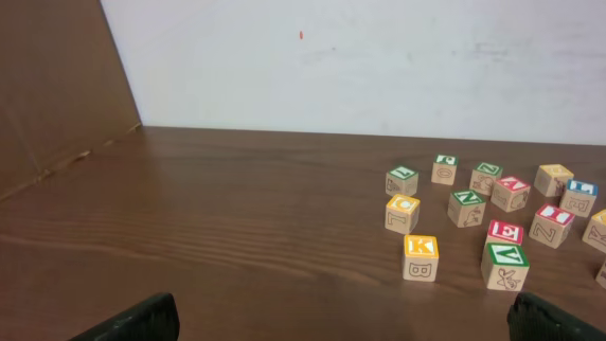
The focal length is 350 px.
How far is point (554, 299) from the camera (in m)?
0.298
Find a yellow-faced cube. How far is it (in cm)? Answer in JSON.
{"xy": [421, 249], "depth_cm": 31.3}
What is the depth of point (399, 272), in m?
0.330
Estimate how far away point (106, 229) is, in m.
0.402
